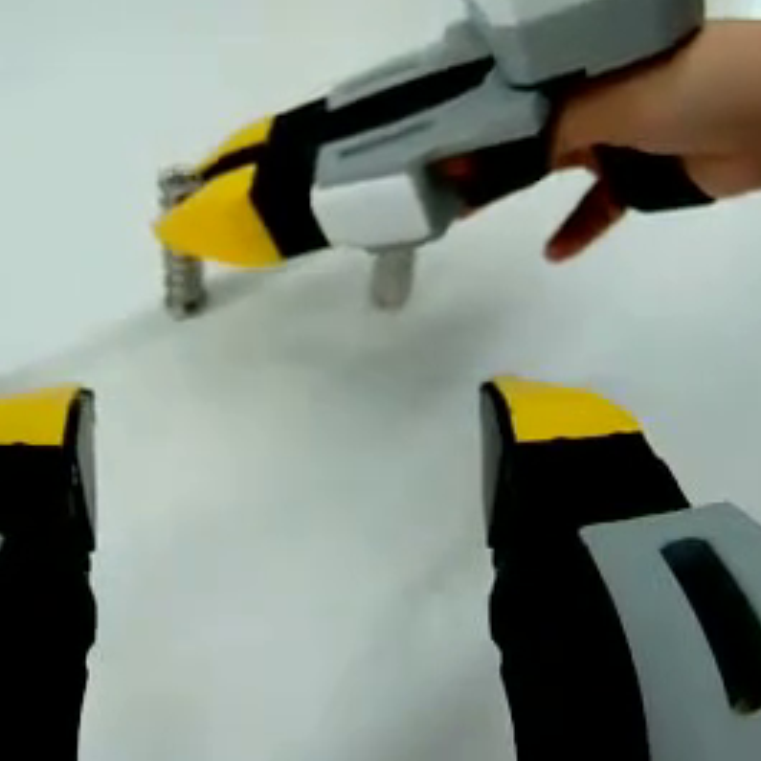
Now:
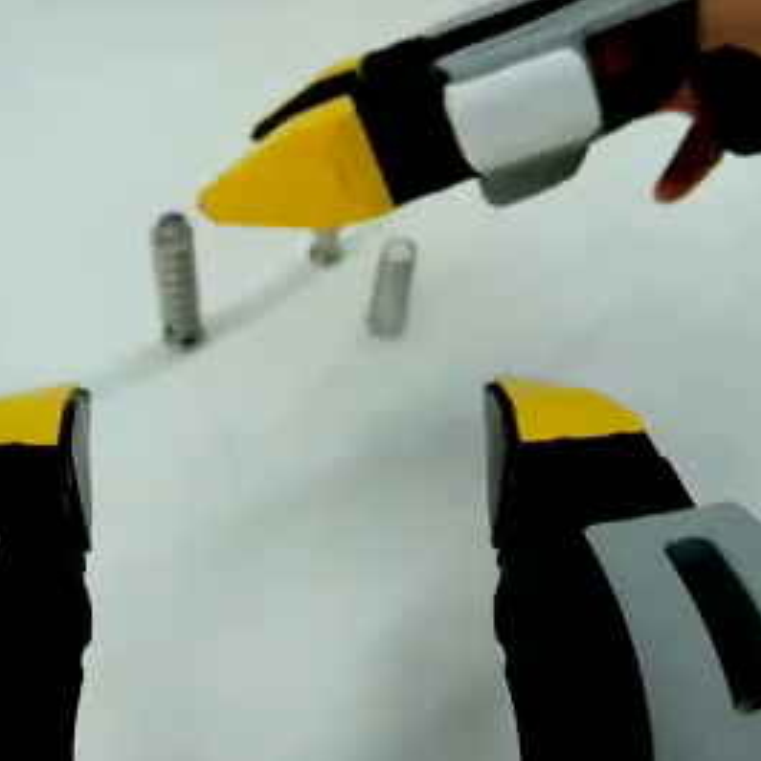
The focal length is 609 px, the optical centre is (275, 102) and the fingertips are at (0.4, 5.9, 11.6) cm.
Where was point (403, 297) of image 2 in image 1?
[406, 270]
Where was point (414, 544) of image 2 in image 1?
[412, 518]
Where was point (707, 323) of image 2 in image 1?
[701, 313]
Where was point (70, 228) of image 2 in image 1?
[74, 193]
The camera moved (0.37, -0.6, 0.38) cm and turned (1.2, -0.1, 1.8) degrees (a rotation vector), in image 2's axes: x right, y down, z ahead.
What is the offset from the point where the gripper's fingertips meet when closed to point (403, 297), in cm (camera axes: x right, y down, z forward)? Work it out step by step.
In image 1: (406, 270)
Lens distortion: too large to triangulate
Depth by eye ~ 23.3 cm
Right of the camera ~ 5.1 cm
Down from the camera ~ 7.9 cm
Offset = (right, down, depth) - fingertips = (5.1, 7.9, 23.3) - (0.4, 5.9, 11.6) = (4.7, 2.0, 11.7) cm
Between the fingers? no
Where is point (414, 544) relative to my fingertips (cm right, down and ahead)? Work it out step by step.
In image 1: (412, 518)
Lens distortion: too large to triangulate
Depth by eye ~ 14.3 cm
Right of the camera ~ 4.1 cm
Down from the camera ~ 13.1 cm
Offset = (right, down, depth) - fingertips = (4.1, 13.1, 14.3) - (0.4, 5.9, 11.6) = (3.7, 7.2, 2.7) cm
Between the fingers? no
